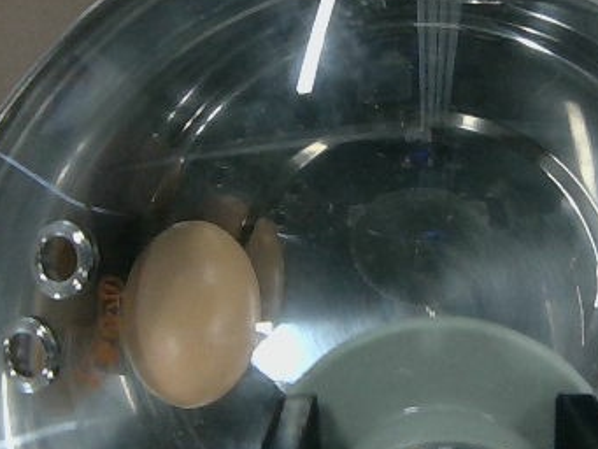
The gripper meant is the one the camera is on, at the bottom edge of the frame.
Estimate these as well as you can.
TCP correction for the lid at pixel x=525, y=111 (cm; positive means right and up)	3.9, 5.6
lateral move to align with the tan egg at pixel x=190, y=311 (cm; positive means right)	-6.9
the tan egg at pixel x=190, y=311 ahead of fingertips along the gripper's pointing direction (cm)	9.1
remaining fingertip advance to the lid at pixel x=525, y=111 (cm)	12.5
